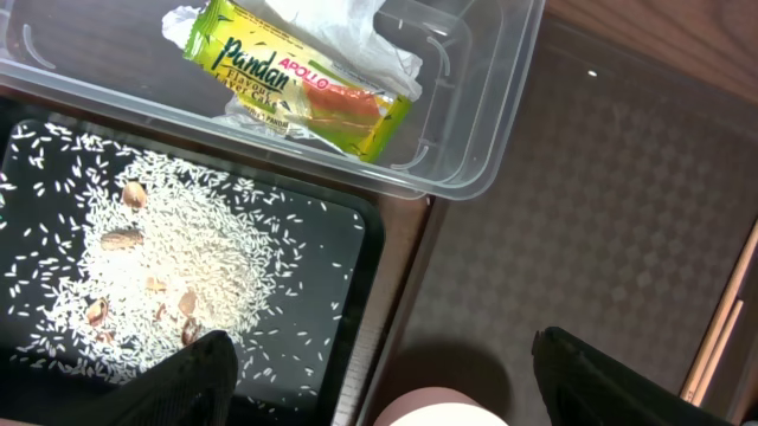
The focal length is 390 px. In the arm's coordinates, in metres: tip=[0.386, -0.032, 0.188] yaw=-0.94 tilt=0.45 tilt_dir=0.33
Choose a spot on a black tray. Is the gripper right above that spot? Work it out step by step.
Black tray: pixel (346, 244)
Spot straight below the gripper: (343, 251)
Error right in the picture ≈ 0.001 m
Error up in the picture ≈ 0.005 m
Picture right, in the arm's axes = (cos(yaw), sin(yaw)) = (cos(-0.94), sin(-0.94)) = (0.590, -0.808)
Picture up, in the arm's axes = (-sin(yaw), cos(yaw)) = (0.808, 0.590)
Move = error right * picture right + error up * picture up = 0.001 * (0.590, -0.808) + 0.005 * (0.808, 0.590) = (0.005, 0.002) m
New position = tip + move = (0.386, -0.032) + (0.005, 0.002) = (0.391, -0.030) m
Length of the move = sqrt(0.005^2 + 0.002^2) = 0.005 m
Lined up (within 0.02 m)? 0.005 < 0.02, so yes
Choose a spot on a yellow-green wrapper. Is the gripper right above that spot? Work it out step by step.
Yellow-green wrapper: pixel (296, 89)
Spot straight below the gripper: (343, 251)
Error right in the picture ≈ -0.033 m
Error up in the picture ≈ 0.109 m
Picture right, in the arm's axes = (cos(yaw), sin(yaw)) = (cos(-0.94), sin(-0.94)) = (0.590, -0.808)
Picture up, in the arm's axes = (-sin(yaw), cos(yaw)) = (0.808, 0.590)
Move = error right * picture right + error up * picture up = -0.033 * (0.590, -0.808) + 0.109 * (0.808, 0.590) = (0.069, 0.091) m
New position = tip + move = (0.386, -0.032) + (0.069, 0.091) = (0.455, 0.059) m
Length of the move = sqrt(0.069^2 + 0.091^2) = 0.114 m
Lined up (within 0.02 m)? 0.114 >= 0.02, so no
